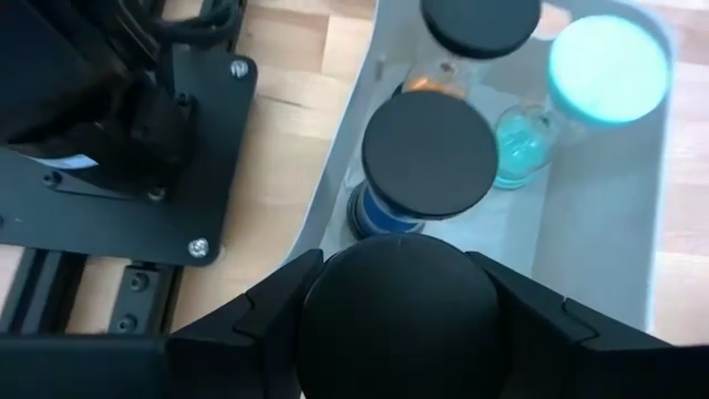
range to the spot at column 28, row 321	175mm
flat black plate visible	True
